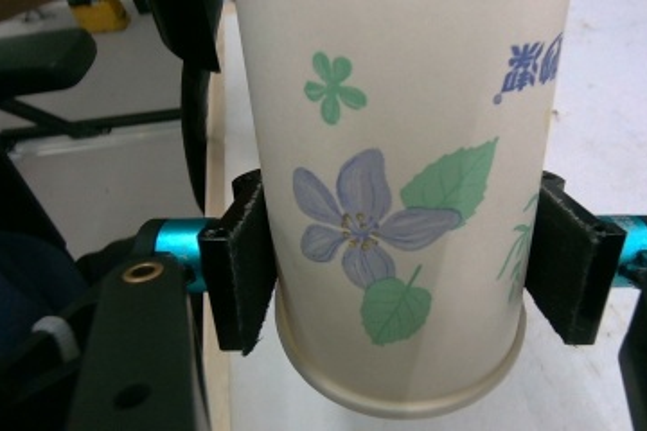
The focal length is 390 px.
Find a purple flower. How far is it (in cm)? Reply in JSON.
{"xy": [356, 227], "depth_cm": 7.3}
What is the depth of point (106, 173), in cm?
134.6
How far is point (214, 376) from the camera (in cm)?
18.4
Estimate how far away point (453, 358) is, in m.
0.09
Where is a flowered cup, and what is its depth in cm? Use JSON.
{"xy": [401, 85], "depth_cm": 6.1}
